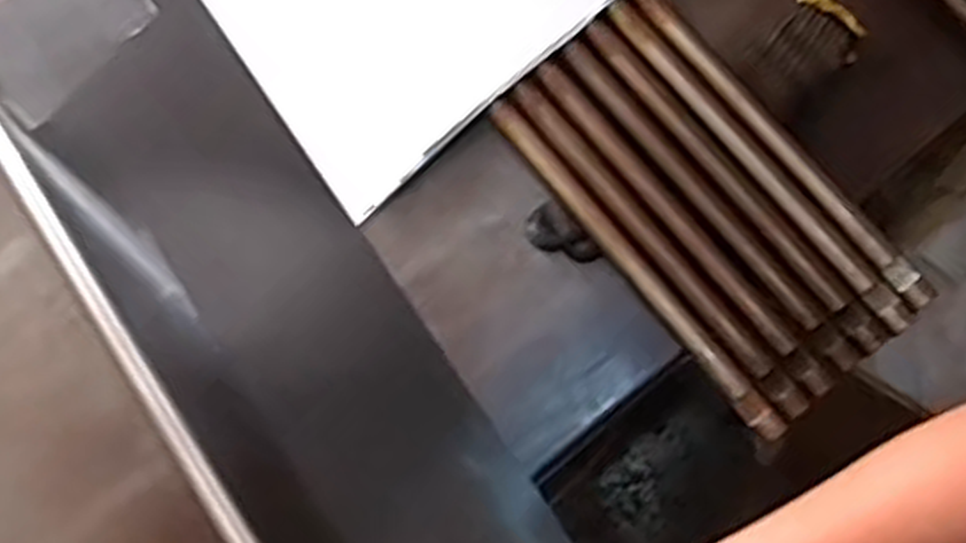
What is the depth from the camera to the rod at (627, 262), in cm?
63.2
